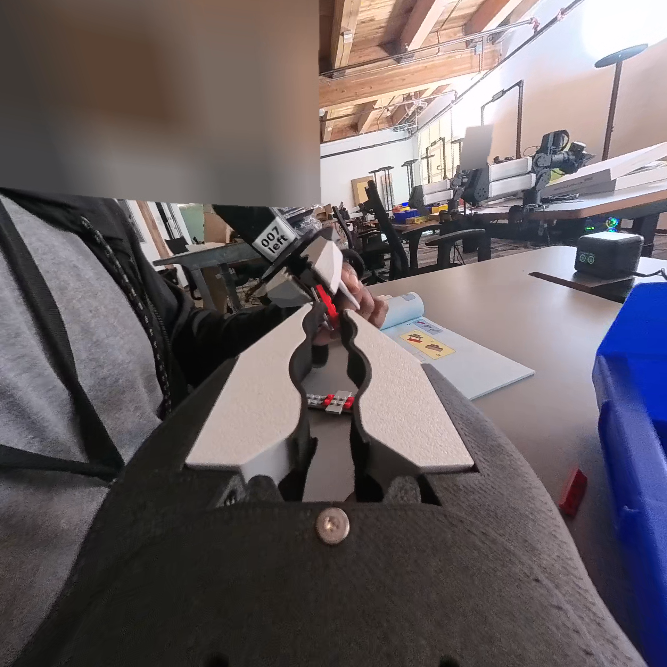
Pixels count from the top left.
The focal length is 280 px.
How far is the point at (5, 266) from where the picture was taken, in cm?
16.2 cm

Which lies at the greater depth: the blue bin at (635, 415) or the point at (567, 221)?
the point at (567, 221)

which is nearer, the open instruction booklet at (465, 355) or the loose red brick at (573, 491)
the loose red brick

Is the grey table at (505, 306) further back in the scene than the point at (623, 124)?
no

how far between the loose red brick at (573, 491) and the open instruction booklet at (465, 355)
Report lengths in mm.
179 mm

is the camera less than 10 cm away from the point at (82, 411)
no

